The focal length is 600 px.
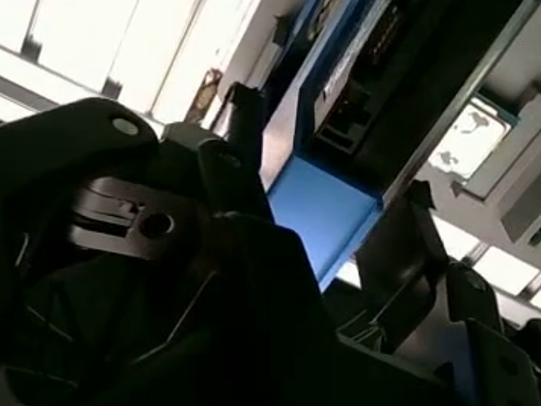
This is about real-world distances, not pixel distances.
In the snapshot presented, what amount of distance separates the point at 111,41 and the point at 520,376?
8.97 inches

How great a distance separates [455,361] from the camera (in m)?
0.10

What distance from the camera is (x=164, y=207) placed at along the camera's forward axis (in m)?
0.10

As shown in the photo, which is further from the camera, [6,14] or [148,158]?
[6,14]

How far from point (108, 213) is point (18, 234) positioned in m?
0.02

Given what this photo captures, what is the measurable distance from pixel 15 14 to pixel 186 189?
19.9cm

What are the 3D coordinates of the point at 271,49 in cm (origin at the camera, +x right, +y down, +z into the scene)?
(0.0, -6.4, 25.0)

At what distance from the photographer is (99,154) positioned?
96 millimetres

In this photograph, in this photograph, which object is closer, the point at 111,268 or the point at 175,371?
the point at 175,371

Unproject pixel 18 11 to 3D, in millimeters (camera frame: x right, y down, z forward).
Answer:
(-110, -84, 261)

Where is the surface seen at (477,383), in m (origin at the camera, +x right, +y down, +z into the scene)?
(0.030, 0.026, 0.087)

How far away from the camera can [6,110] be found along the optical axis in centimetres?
28.3

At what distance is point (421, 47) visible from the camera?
0.11 m

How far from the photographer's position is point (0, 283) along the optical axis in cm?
6.7

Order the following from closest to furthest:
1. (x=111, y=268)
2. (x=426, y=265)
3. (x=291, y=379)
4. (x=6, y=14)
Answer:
(x=291, y=379)
(x=111, y=268)
(x=426, y=265)
(x=6, y=14)

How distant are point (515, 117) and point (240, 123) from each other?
0.542 feet

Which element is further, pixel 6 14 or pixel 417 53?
pixel 6 14

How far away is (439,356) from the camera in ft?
0.33

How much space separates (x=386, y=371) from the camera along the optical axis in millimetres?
88

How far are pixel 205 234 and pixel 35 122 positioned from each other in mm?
32

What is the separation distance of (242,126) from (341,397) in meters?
0.07

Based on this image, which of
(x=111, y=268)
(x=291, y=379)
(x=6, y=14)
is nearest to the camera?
(x=291, y=379)

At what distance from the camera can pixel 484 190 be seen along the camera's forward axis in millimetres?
274
